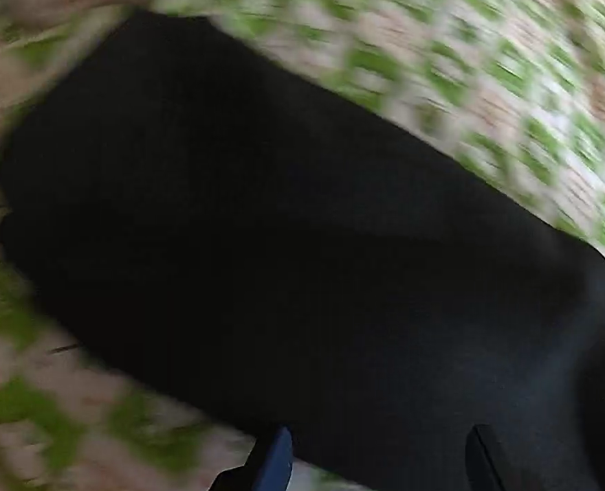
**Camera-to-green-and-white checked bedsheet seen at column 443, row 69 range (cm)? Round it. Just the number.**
25

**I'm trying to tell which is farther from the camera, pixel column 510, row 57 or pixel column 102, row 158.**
pixel column 510, row 57

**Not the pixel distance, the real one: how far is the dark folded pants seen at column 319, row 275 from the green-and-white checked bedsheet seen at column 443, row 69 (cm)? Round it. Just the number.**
17

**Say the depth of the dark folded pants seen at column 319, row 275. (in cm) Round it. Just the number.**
16

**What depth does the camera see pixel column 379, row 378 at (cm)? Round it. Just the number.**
16

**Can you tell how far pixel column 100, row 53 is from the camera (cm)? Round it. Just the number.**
17

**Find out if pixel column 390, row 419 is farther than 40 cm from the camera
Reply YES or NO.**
NO

